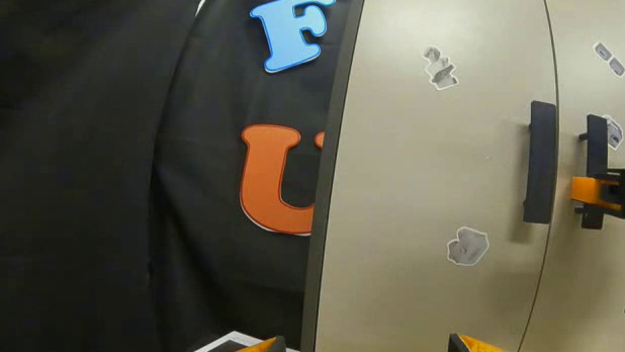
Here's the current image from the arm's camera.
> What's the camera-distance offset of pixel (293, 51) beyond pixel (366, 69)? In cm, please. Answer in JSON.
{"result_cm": 49.1}
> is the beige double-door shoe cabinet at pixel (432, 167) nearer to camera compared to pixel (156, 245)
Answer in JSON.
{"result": true}
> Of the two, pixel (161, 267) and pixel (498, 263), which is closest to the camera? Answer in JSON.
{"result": "pixel (498, 263)"}
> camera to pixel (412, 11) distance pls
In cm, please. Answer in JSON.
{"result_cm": 32.3}
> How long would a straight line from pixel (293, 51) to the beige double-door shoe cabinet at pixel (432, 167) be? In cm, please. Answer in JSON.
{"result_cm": 65.7}
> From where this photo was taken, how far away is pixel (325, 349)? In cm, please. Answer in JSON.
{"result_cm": 30.6}
